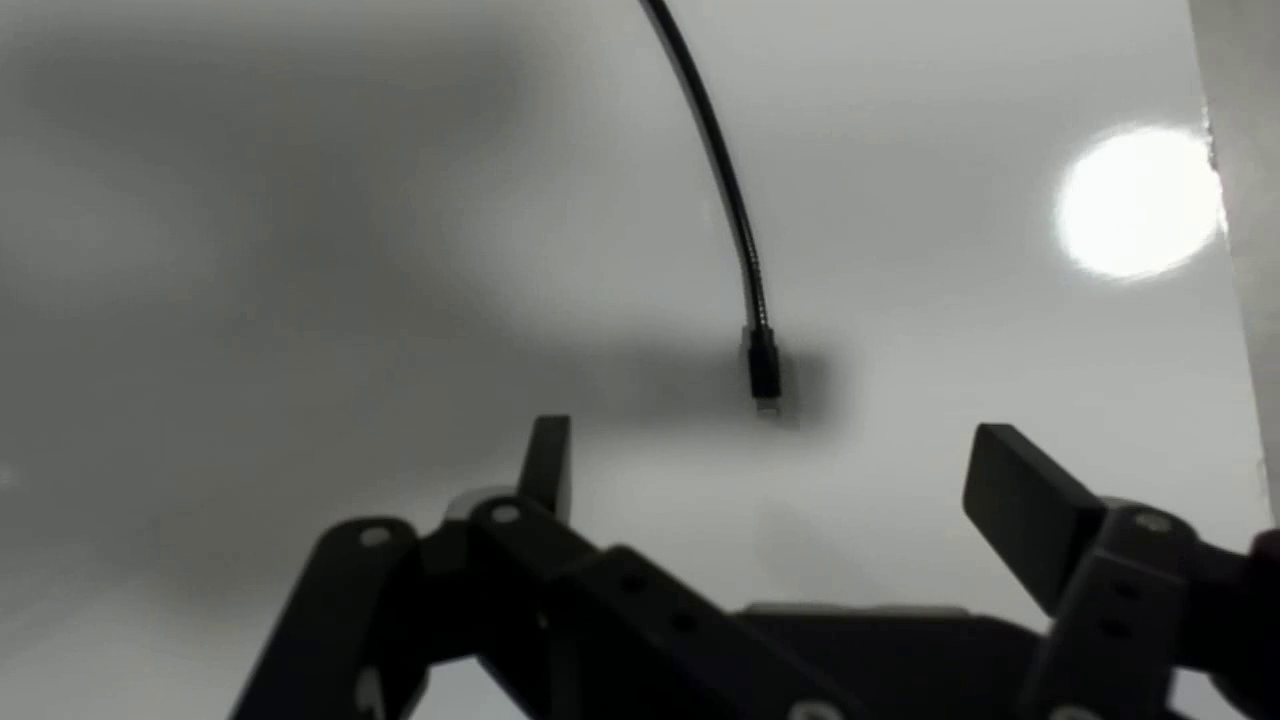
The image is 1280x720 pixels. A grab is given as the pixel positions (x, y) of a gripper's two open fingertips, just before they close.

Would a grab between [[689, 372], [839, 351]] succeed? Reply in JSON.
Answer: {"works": true}

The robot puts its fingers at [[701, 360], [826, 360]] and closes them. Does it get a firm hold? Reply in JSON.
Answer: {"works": true}

